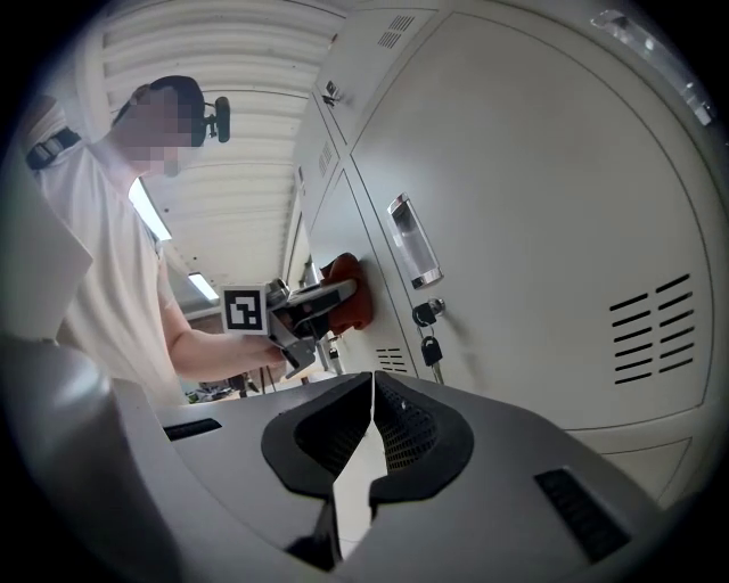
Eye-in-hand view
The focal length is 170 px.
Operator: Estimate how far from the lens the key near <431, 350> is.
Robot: 0.146 metres.
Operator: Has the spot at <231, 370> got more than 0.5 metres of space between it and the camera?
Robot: No.
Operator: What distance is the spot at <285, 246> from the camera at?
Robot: 2.701 metres.
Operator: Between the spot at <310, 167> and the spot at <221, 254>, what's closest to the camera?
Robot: The spot at <310, 167>.
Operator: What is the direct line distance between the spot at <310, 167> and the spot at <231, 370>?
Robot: 0.524 metres.
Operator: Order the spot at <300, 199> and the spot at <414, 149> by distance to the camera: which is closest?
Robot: The spot at <414, 149>.
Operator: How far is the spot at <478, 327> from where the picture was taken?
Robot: 0.135 metres.
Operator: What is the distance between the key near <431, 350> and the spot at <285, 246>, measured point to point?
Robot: 3.033 metres.
